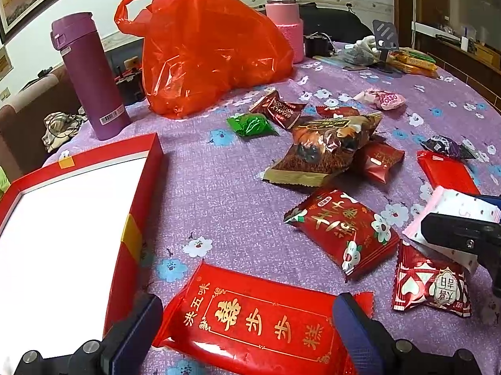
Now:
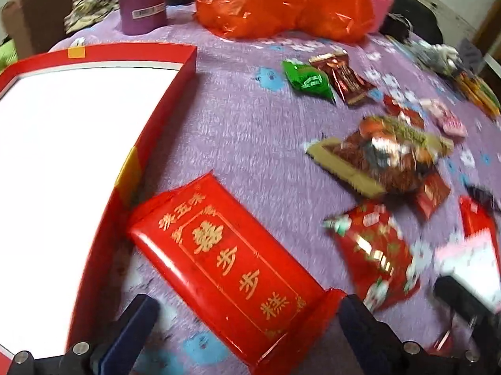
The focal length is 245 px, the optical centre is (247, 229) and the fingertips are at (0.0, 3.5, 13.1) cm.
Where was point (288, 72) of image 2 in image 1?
[232, 126]
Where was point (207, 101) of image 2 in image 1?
[178, 172]
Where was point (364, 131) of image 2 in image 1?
[295, 140]
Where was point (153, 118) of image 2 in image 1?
[137, 195]
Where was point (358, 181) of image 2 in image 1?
[305, 179]
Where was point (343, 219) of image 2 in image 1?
[302, 210]
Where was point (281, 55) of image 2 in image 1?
[225, 115]
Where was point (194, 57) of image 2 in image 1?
[158, 142]
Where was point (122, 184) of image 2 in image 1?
[127, 240]
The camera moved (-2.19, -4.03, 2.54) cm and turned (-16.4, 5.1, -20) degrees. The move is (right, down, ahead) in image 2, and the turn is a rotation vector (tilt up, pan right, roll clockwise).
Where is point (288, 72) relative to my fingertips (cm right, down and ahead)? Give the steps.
Match in image 1: (232, 126)
Lens distortion: too large to triangulate
Estimated depth: about 18.2 cm
Right of the camera: about 3.6 cm
Down from the camera: about -13.9 cm
From the fingertips = (right, down, depth) - fingertips = (3.6, -13.9, 18.2) - (0.0, 3.5, 13.1) = (3.6, -17.4, 5.1) cm
Between the fingers? no
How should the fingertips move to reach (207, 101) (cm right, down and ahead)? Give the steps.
Match in image 1: (178, 172)
Lens distortion: too large to triangulate
Estimated depth: about 17.1 cm
Right of the camera: about -3.1 cm
Down from the camera: about -10.0 cm
From the fingertips = (right, down, depth) - fingertips = (-3.1, -10.0, 17.1) - (0.0, 3.5, 13.1) = (-3.1, -13.5, 4.0) cm
Between the fingers? no
